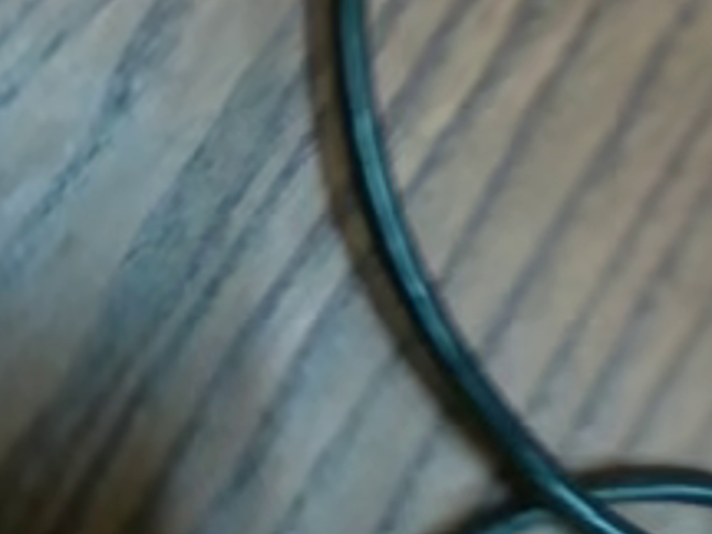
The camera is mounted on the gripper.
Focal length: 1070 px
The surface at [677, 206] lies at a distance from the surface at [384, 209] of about 4.3 cm.
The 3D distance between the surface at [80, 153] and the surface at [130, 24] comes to 1.7 cm.
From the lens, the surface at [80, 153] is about 12.7 cm away.
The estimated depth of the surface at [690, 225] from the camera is 14.7 cm.
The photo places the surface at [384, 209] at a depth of 13.4 cm.
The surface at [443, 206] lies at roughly 13.8 cm from the camera.
